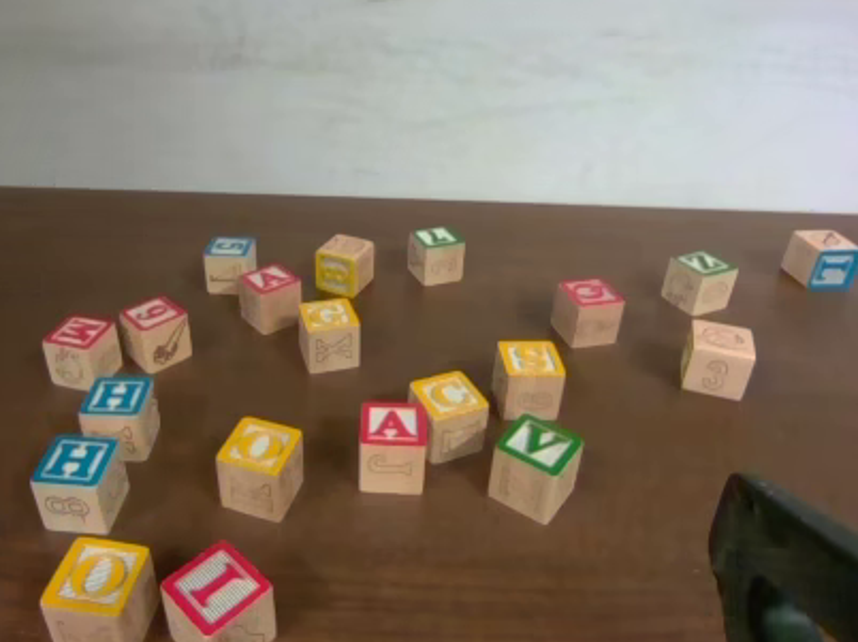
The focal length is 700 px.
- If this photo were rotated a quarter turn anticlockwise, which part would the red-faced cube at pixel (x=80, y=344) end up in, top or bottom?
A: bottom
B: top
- A
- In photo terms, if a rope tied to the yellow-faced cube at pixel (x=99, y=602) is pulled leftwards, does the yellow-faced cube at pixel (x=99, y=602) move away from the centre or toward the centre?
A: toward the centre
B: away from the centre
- B
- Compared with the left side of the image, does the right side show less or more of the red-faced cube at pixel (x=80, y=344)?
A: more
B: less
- B
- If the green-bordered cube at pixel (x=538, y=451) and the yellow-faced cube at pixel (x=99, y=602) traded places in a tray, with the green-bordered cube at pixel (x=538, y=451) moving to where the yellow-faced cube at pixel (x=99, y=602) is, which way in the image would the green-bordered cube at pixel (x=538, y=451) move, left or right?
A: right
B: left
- B
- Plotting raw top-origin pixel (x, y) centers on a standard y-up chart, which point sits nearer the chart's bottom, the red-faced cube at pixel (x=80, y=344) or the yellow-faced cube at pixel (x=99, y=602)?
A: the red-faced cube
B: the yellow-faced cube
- A
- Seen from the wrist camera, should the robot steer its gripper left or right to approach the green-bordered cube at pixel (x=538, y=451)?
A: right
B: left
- A
